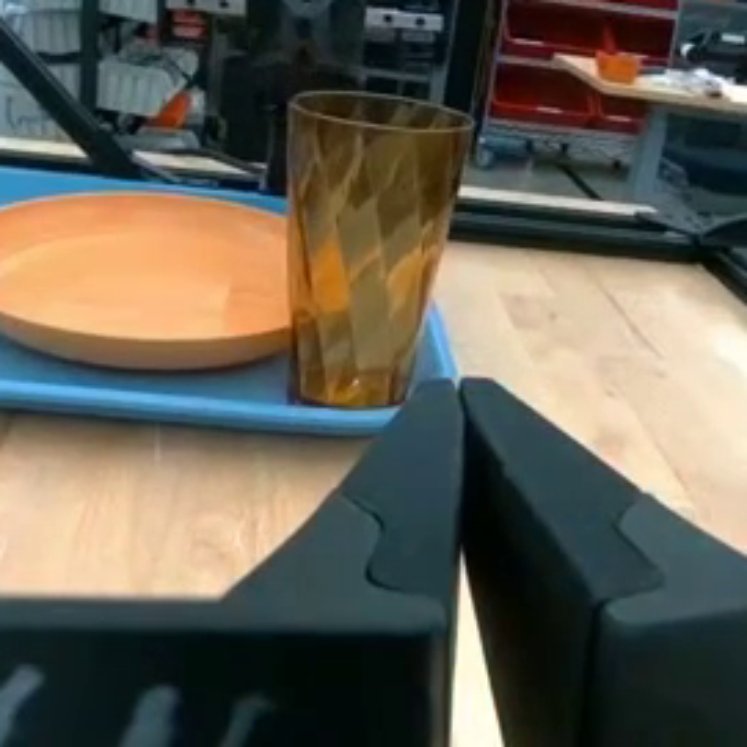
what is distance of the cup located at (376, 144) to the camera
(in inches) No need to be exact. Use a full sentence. The cup located at (376, 144) is at a depth of 15 in.
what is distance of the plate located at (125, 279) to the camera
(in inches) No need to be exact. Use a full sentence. The plate located at (125, 279) is at a depth of 22 in.
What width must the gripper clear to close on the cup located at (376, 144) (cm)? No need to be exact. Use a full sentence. Side to side, the width of the cup located at (376, 144) is about 7 cm.
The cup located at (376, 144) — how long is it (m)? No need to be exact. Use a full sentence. The maximum extent of the cup located at (376, 144) is roughly 0.15 m.
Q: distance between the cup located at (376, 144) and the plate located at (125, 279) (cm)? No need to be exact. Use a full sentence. The 3D distance between the cup located at (376, 144) and the plate located at (125, 279) comes to 24 cm.
